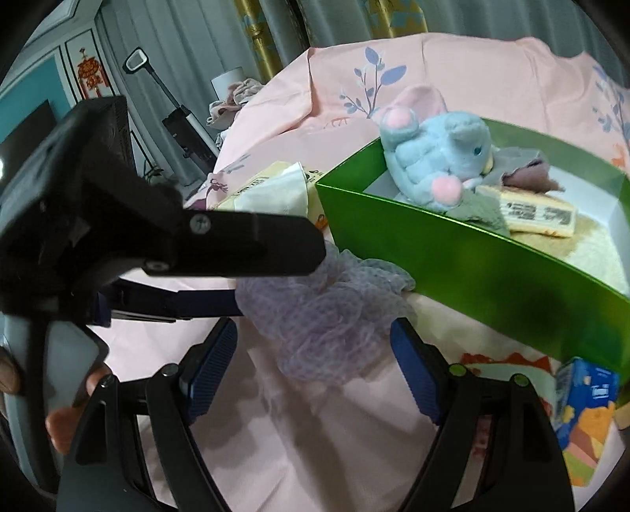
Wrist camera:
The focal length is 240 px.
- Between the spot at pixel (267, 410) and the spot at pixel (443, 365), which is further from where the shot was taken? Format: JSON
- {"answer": "spot at pixel (267, 410)"}
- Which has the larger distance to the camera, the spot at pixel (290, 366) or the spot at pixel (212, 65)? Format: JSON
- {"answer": "spot at pixel (212, 65)"}
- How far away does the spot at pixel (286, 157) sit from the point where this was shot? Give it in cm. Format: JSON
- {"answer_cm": 38.3}
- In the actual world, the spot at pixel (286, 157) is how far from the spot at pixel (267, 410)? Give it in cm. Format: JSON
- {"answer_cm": 37.0}
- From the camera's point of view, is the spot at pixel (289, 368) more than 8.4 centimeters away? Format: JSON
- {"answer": true}
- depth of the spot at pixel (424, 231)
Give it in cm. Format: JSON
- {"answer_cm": 11.3}
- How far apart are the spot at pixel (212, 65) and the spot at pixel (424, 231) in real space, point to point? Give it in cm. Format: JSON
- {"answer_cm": 146.2}
